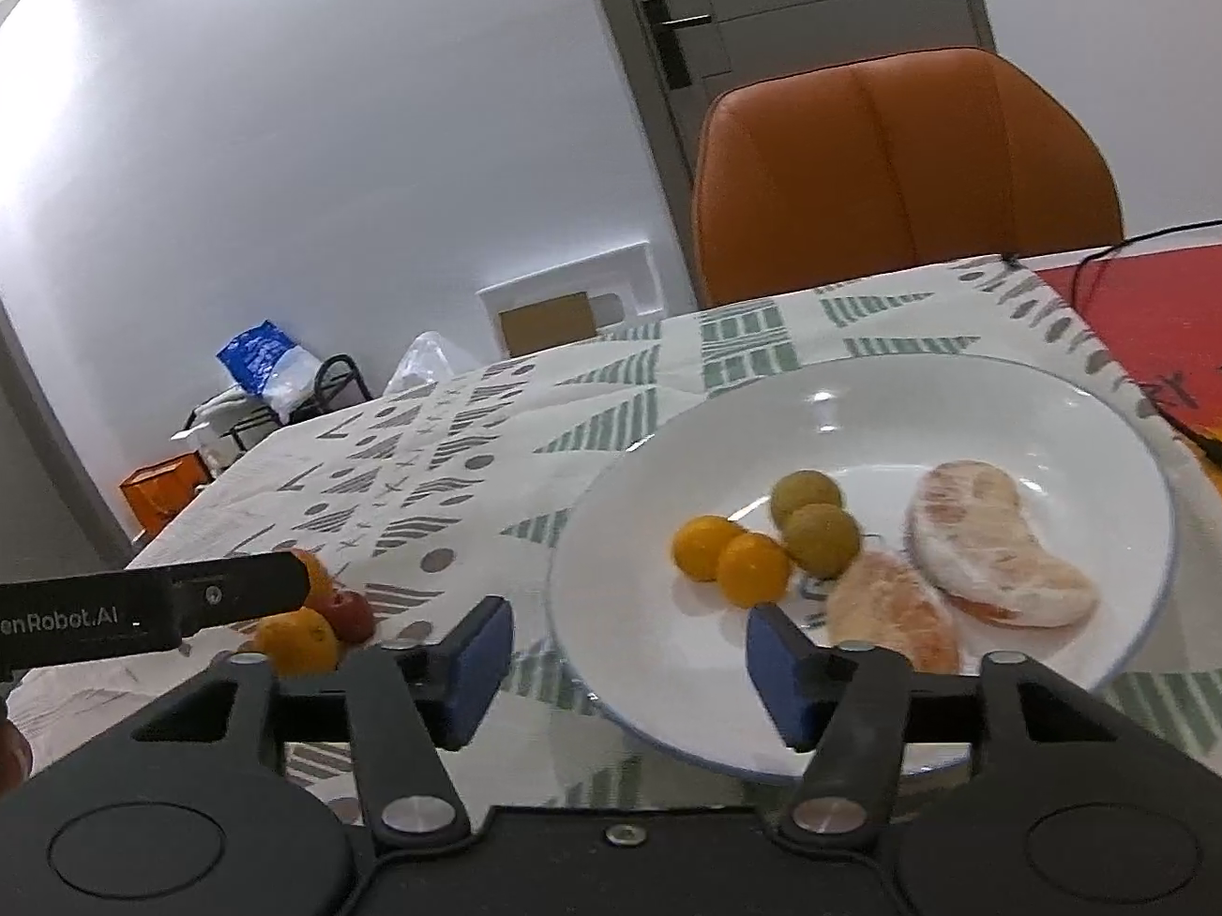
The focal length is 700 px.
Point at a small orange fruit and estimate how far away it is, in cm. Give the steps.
Pixel: (697, 548)
Opposite edges: (684, 573), (720, 516)
Size in the image = sqrt((720 - 684)^2 + (573 - 516)^2) = 67 px
Real size ≈ 2.4 cm
Depth = focal length * real size / size in the image = 700 * 2.4 / 67 = 25.1 cm
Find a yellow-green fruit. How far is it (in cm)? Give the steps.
Pixel: (822, 535)
Opposite edges: (797, 563), (848, 512)
Size in the image = sqrt((848 - 797)^2 + (563 - 512)^2) = 72 px
Real size ≈ 2.5 cm
Depth = focal length * real size / size in the image = 700 * 2.5 / 72 = 24.3 cm
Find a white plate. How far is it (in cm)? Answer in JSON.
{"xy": [655, 640], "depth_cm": 22.9}
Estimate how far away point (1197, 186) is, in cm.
75.1
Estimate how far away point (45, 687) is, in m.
0.335
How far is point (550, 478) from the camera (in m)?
0.368
